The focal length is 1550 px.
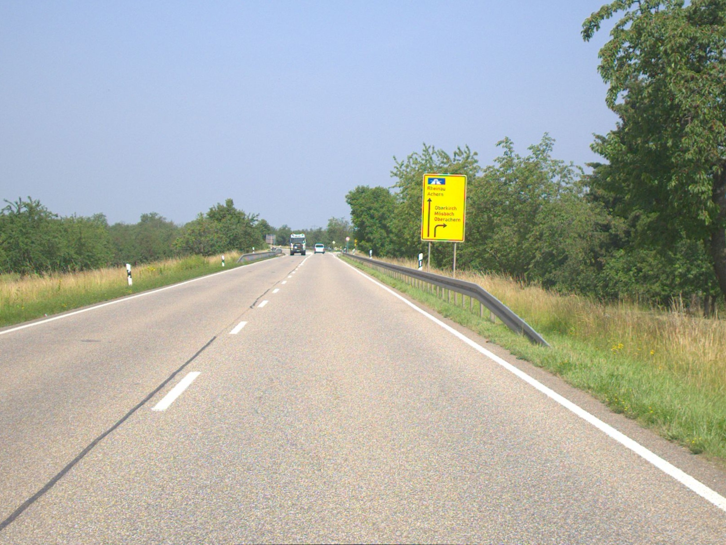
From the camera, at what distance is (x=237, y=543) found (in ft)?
26.0

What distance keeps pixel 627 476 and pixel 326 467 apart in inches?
79.8

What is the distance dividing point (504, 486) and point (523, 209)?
178 feet

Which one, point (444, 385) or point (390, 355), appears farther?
point (390, 355)

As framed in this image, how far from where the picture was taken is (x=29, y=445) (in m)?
11.5

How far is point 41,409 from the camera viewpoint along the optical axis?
46.1ft

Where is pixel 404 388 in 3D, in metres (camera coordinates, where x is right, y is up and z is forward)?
(0.44, -1.22, 16.50)

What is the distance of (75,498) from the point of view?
9170 millimetres

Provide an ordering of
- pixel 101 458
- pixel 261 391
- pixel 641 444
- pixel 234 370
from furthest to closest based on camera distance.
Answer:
1. pixel 234 370
2. pixel 261 391
3. pixel 641 444
4. pixel 101 458

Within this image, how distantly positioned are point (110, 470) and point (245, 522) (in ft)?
6.88

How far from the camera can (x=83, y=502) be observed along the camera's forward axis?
9.01 metres

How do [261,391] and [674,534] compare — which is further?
[261,391]

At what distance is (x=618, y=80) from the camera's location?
1016 inches

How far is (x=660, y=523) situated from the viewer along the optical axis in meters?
8.62

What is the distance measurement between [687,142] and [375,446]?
1517 centimetres

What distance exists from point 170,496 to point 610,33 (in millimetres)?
19079

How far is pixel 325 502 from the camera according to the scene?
30.2 feet

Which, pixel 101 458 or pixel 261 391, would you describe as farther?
pixel 261 391

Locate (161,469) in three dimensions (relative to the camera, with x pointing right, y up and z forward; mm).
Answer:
(-1341, -1305, 10342)

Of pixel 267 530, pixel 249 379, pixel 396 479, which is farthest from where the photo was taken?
pixel 249 379

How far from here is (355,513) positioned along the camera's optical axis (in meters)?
8.80

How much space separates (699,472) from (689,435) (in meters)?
1.56

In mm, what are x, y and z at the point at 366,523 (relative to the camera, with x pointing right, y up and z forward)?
(20, -1358, 8462)
